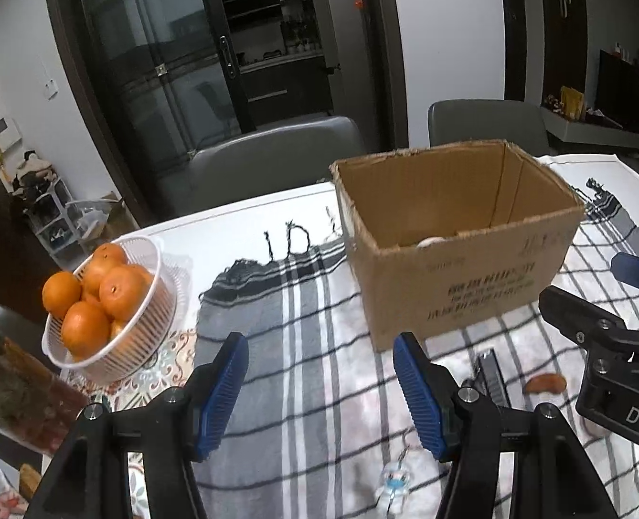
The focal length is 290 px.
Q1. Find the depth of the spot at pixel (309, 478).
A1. 21.7 cm

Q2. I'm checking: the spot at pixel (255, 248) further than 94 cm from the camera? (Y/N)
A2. N

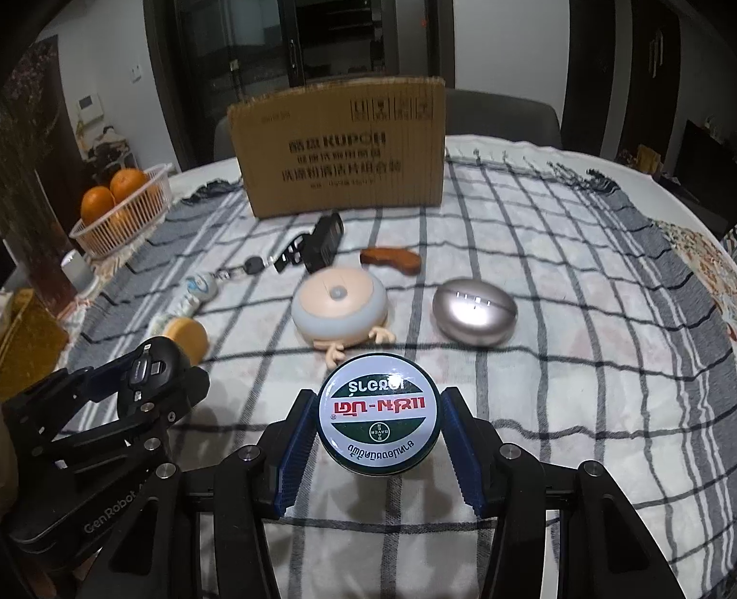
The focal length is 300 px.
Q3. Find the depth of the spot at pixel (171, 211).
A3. 42.0 cm

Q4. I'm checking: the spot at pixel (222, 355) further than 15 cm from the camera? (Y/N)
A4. Y

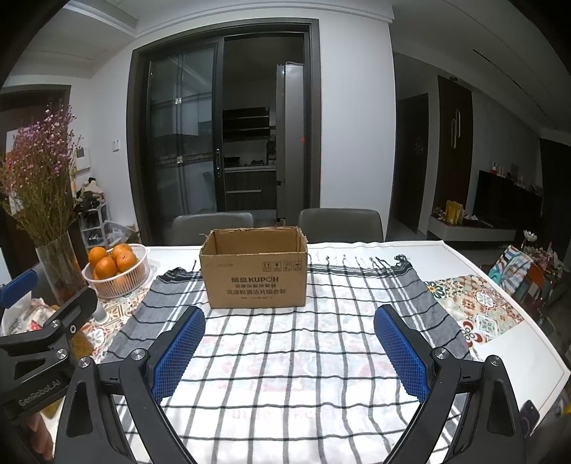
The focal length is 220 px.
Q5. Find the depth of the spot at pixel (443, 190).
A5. 232.4 cm

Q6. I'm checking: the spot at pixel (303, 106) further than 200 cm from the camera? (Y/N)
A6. N

